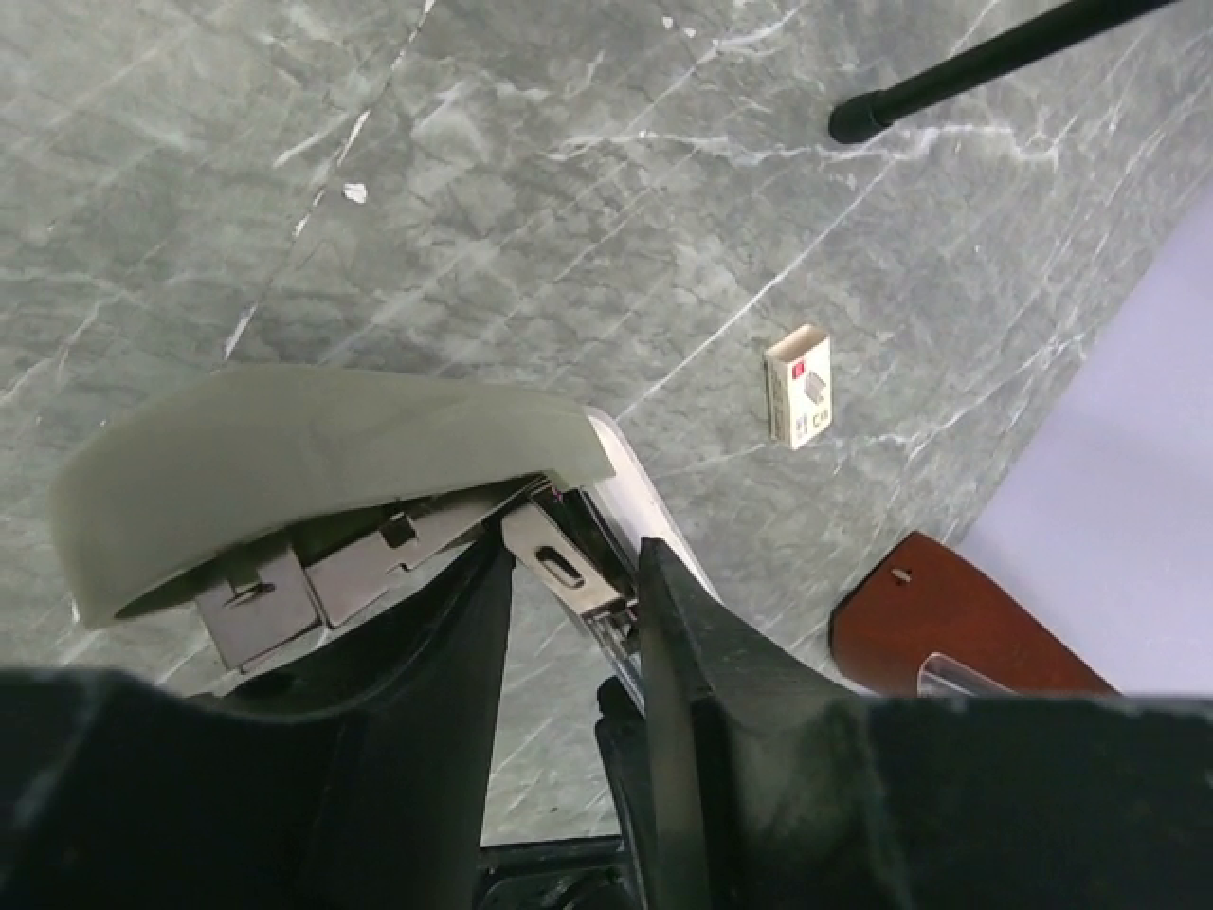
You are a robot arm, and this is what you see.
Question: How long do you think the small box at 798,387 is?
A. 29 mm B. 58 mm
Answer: B. 58 mm

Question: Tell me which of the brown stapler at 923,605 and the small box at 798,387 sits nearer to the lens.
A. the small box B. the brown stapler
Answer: A. the small box

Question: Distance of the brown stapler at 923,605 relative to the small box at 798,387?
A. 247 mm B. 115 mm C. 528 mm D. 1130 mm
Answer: A. 247 mm

